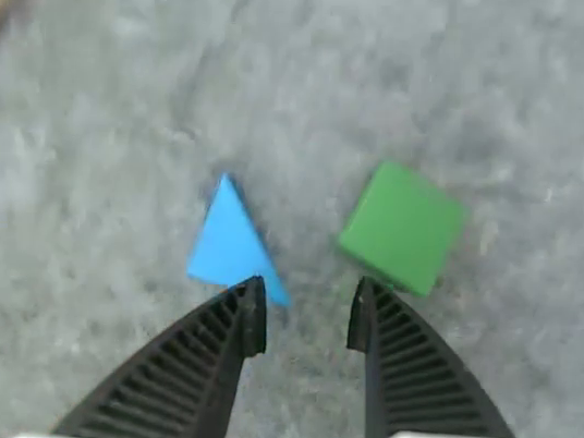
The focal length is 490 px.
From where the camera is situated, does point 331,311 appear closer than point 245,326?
No

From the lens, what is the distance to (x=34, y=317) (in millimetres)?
150

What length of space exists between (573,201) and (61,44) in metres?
0.195

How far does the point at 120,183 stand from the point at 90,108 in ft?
0.086

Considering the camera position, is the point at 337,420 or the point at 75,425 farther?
the point at 337,420

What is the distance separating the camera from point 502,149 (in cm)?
19.0

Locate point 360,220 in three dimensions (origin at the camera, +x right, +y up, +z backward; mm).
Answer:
(23, -1, -164)

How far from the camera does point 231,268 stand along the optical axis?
15.6 cm

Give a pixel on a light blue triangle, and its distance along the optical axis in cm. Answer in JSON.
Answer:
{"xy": [226, 247], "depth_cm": 15.6}

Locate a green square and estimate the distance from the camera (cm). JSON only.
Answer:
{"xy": [402, 228], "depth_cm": 16.7}

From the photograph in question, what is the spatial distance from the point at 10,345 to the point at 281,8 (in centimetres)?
14.2

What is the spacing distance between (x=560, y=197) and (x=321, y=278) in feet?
0.335

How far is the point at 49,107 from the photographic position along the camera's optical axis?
6.21 inches

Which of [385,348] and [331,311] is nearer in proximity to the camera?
[385,348]

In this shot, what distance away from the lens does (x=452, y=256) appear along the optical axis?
0.591ft

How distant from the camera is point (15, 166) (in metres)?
0.154

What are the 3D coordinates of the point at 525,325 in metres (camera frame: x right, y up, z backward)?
(0.087, -0.040, -0.183)

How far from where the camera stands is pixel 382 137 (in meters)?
0.180

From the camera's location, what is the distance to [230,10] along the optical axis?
0.569 ft
